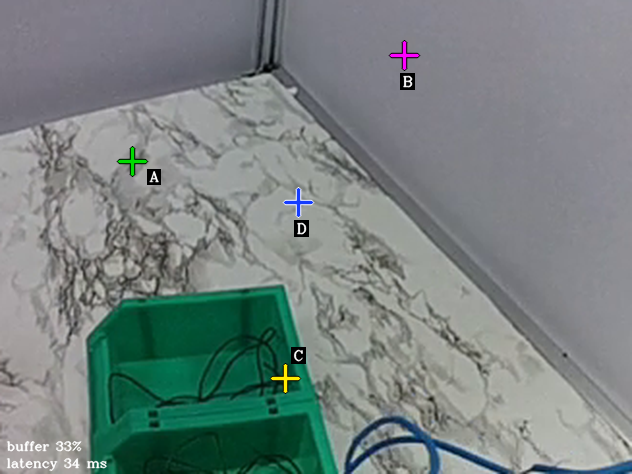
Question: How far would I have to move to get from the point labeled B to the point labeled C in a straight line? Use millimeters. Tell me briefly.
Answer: About 404 mm apart.

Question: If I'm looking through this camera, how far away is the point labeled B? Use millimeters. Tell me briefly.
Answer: Estimated at 753 mm.

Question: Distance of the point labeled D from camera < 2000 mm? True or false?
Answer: true

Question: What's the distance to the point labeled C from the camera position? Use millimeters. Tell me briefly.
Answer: Looks like 564 mm.

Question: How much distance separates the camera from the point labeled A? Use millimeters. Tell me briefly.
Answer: 808 mm, roughly.

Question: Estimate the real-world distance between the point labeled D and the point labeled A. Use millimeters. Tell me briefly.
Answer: My estimate is 217 mm.

